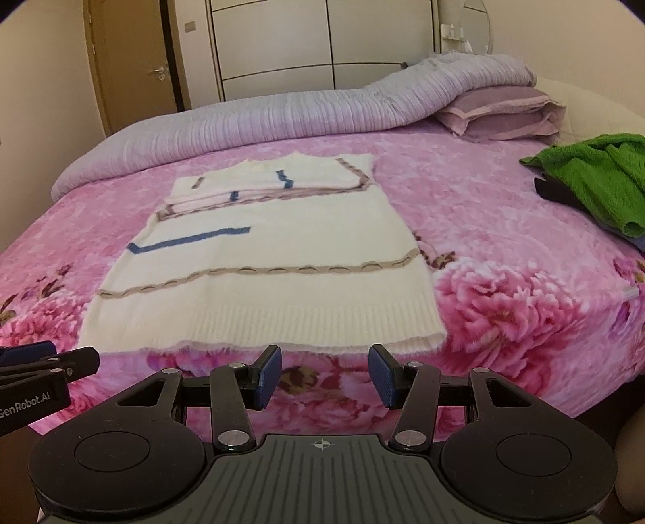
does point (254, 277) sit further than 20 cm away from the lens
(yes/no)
Yes.
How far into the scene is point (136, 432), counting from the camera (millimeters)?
Approx. 54 mm.
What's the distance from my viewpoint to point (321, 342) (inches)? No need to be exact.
Approx. 11 in.
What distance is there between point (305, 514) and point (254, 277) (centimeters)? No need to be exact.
Approx. 33 cm.
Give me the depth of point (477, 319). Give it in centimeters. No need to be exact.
Approx. 28 cm.
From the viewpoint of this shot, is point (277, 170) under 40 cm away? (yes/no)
No.
